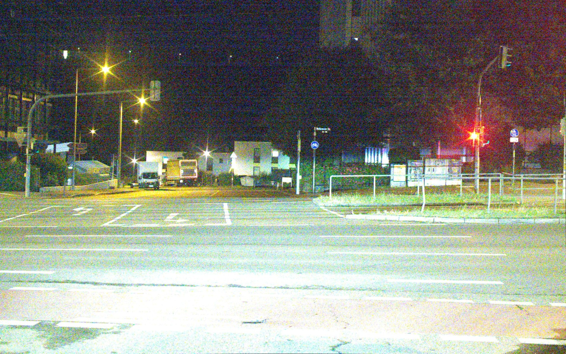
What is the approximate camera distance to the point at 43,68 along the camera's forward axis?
74329 mm

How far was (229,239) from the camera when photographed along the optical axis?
19.8m

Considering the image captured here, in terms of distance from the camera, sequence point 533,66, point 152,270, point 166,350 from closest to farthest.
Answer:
point 166,350 → point 152,270 → point 533,66

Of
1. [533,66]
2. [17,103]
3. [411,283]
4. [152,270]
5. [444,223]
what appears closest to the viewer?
[411,283]

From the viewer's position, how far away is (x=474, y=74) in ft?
167

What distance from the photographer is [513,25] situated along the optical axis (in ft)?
181

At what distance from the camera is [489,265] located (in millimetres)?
15539

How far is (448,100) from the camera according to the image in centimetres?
5103

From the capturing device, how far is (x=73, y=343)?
28.0 ft

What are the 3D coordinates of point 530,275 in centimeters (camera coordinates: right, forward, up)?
(356, 1441, -144)

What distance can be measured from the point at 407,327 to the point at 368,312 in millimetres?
988

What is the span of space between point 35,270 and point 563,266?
7906mm

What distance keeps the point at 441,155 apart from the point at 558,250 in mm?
36637

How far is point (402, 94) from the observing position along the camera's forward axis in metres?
52.1

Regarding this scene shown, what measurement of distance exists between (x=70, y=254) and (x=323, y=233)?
6288 millimetres

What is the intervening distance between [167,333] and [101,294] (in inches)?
107

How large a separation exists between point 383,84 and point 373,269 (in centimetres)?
3855

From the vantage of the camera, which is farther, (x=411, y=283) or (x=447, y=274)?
(x=447, y=274)

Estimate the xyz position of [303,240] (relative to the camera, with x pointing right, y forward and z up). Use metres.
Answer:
(0.43, 19.50, -1.29)

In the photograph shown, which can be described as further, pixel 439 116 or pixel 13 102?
pixel 13 102

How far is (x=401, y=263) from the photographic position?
1571cm

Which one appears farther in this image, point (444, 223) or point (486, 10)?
point (486, 10)

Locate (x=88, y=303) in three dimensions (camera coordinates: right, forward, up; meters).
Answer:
(-2.08, 10.92, -1.39)
